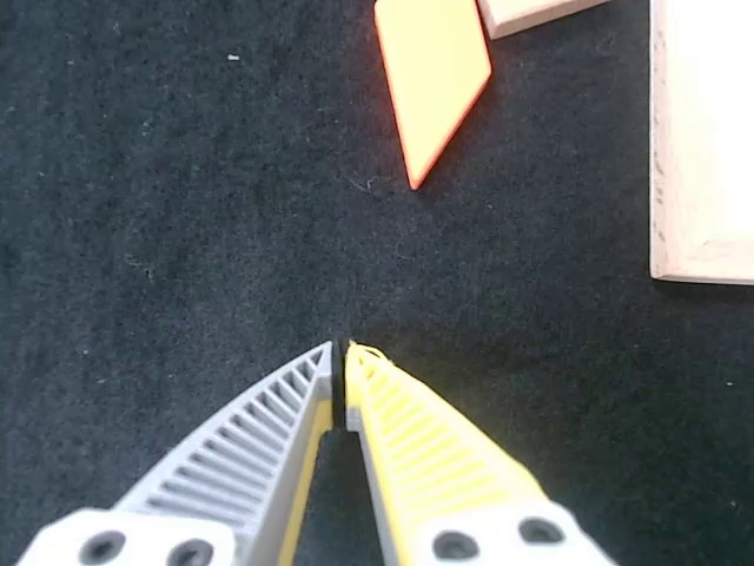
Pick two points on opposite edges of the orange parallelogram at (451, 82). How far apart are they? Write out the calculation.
Actual span ≈ 2.4 cm
Edge pixels: (391, 95), (491, 75)
Span in the image = √((491 − 391)² + (95 − 75)²) = 102 px
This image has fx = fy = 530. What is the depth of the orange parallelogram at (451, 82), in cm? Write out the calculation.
Distance from the camera = focal length × actual span / span in the image = 530 × 2.4 / 102 = 12.5 cm
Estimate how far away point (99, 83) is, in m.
0.143
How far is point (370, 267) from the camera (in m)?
0.134
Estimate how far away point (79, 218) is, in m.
0.140
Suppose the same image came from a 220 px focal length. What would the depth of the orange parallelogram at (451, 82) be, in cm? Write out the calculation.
Distance from the camera = focal length × actual span / span in the image = 220 × 2.4 / 102 = 5.2 cm
